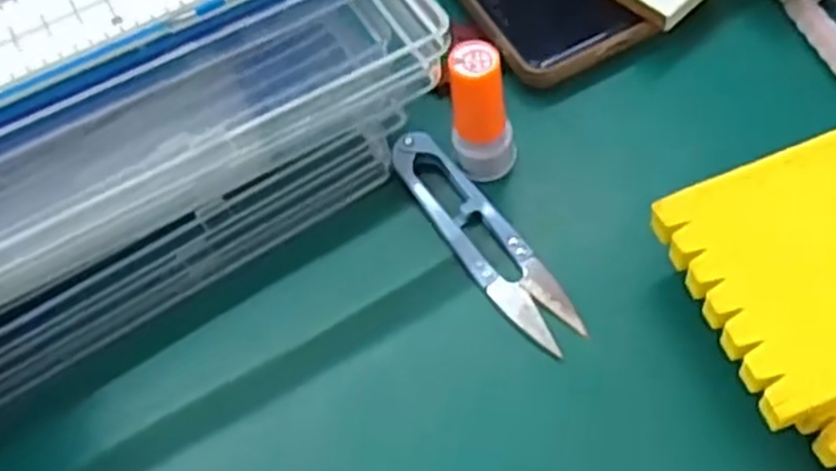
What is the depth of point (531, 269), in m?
0.303
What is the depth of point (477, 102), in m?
0.298
